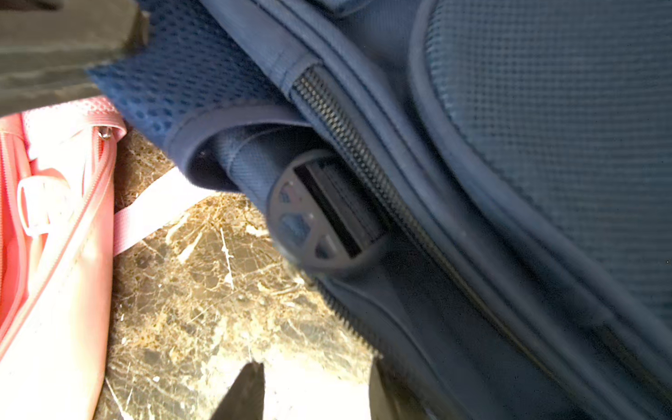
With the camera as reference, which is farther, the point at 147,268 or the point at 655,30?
the point at 147,268

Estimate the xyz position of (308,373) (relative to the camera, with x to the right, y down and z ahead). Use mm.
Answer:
(-15, 81, 166)

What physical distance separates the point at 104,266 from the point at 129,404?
8.4 cm

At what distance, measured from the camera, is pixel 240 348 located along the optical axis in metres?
0.18

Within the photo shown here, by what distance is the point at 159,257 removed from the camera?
0.19 meters

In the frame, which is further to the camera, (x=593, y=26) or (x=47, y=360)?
(x=47, y=360)

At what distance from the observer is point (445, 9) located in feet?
0.28

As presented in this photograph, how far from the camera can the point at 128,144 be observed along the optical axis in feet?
0.67

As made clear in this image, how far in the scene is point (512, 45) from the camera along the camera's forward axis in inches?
3.39

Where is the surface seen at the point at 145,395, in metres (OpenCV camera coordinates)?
(-0.121, 0.110, 0.190)

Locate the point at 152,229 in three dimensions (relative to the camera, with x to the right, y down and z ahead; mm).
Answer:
(-121, 12, 195)

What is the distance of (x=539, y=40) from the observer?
8.7 cm

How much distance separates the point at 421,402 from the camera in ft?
0.25

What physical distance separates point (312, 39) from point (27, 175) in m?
0.22

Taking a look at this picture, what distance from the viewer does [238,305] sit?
0.18 meters

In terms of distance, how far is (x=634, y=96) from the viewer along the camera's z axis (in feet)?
0.28

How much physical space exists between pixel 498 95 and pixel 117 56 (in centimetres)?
9.4

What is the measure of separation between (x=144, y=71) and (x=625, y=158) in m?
0.12

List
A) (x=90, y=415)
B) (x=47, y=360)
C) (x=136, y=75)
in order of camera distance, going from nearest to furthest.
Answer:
(x=136, y=75) < (x=47, y=360) < (x=90, y=415)

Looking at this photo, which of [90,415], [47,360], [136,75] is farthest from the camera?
[90,415]

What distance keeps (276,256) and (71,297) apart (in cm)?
12.6
